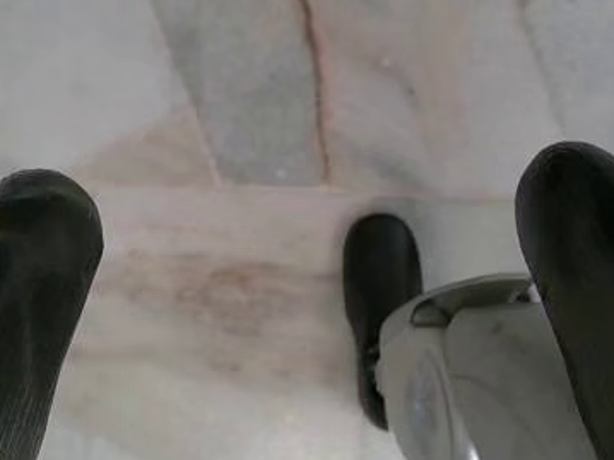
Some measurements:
- How far does the camera sit from the spot at [108, 93]?
A: 2.899 meters B: 0.632 meters C: 1.354 meters
- B
- Need depth of the spot at [156, 156] from the camera.
A: 0.436 meters B: 0.300 meters C: 0.635 meters
- C
- Taking depth into account, what's the distance between the spot at [601, 69] and the spot at [409, 69]?
A: 0.660 meters B: 0.270 meters C: 0.422 meters D: 0.173 meters
- D
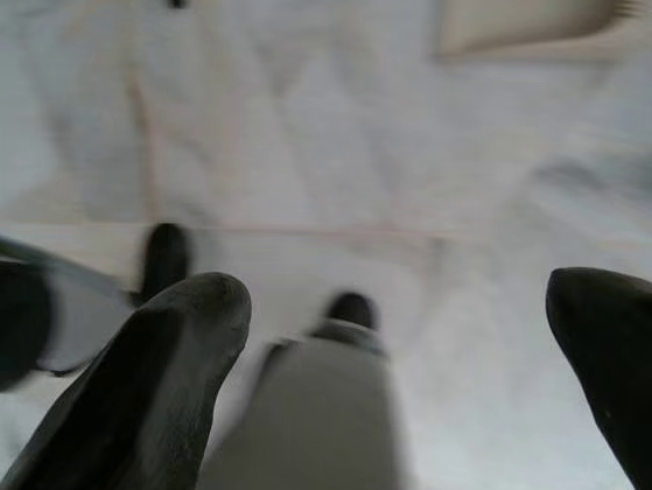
- How far does the camera sit from the spot at [632, 376]?
A: 0.033 meters B: 0.072 meters
- B
- Need depth of the spot at [485, 463] from the camera.
A: 0.358 meters B: 0.620 meters C: 1.864 meters D: 1.075 meters
- B
- Taking depth into account, what's the distance between the spot at [317, 301] and the spot at [493, 205]?
A: 0.264 meters B: 0.153 meters
- A
